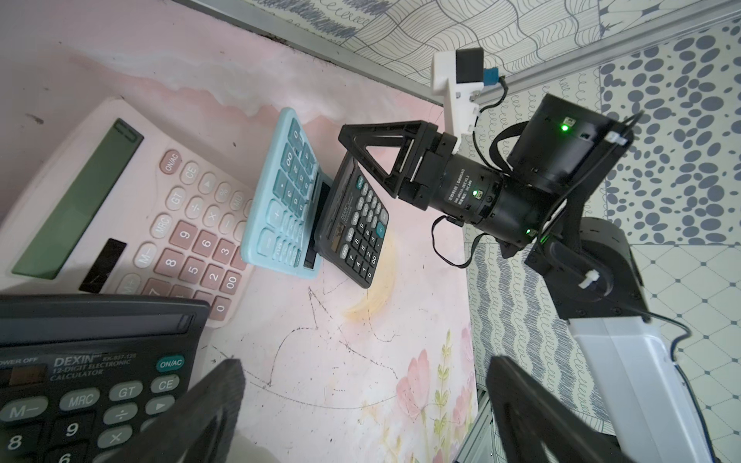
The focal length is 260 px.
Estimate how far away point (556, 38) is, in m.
0.439
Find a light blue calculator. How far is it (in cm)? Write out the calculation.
Pixel: (294, 185)
Edges: (276, 270), (308, 143)
Span in the image = √((308 − 276)² + (270 − 143)²) = 131 px
Actual span ≈ 11.1 cm
Distance from the camera = focal length × actual span / span in the image = 260 × 11.1 / 131 = 22.0 cm
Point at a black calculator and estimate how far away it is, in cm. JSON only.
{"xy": [353, 220], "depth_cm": 32.0}
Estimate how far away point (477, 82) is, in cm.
24.1
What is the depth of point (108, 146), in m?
0.163
